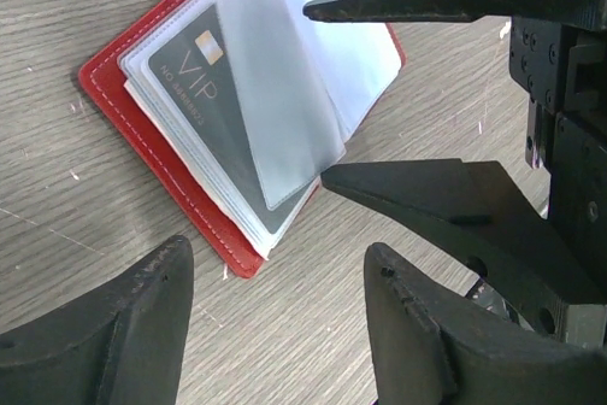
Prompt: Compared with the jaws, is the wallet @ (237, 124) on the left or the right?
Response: Left

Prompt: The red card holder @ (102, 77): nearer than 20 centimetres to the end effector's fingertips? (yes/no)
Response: Yes

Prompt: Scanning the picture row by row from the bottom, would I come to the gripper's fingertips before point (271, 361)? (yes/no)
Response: No

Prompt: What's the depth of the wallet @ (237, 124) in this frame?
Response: 20.3 centimetres

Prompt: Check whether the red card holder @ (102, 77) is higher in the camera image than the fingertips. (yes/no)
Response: Yes

